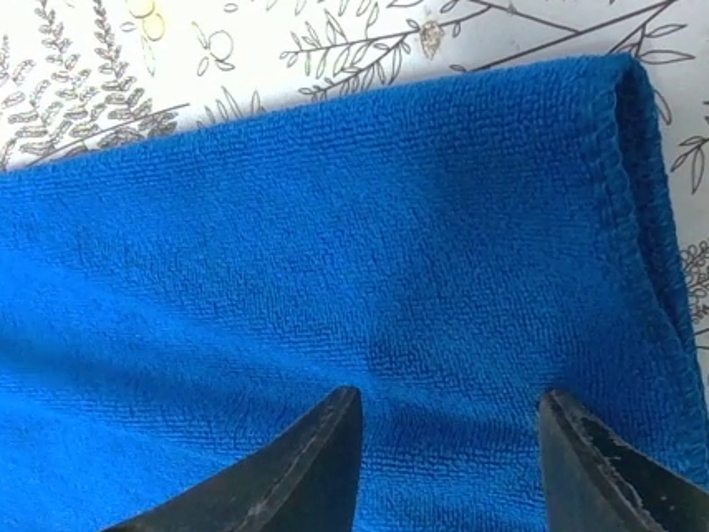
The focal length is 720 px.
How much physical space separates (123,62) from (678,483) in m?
0.16

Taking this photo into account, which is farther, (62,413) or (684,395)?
(62,413)

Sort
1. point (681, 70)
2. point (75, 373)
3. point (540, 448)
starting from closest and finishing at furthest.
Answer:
point (681, 70) → point (540, 448) → point (75, 373)

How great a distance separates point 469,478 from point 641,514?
89 mm

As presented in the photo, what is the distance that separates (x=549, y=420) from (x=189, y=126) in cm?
10.9

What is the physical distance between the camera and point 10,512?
290 millimetres

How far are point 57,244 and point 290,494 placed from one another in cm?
15.0

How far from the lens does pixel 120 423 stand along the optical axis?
0.724 ft

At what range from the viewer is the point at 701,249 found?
121 mm

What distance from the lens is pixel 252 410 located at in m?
0.19

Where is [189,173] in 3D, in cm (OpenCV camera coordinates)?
(-3.8, -2.1, 17.8)

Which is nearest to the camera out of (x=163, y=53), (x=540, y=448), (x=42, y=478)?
(x=540, y=448)

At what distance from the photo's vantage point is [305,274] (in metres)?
0.17

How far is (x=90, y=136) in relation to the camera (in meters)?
0.20

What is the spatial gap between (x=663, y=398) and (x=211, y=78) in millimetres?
120

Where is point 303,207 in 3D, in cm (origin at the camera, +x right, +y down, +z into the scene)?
(-1.0, -1.2, 16.2)

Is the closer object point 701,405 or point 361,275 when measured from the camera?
point 701,405

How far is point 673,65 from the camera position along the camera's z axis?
11.5 cm

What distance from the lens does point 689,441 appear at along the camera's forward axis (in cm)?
13.0

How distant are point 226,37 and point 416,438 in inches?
3.90

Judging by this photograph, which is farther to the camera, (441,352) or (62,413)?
(62,413)

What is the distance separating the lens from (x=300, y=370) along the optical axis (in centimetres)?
18.1

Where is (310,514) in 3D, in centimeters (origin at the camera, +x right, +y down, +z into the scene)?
(-0.6, 3.4, 9.6)
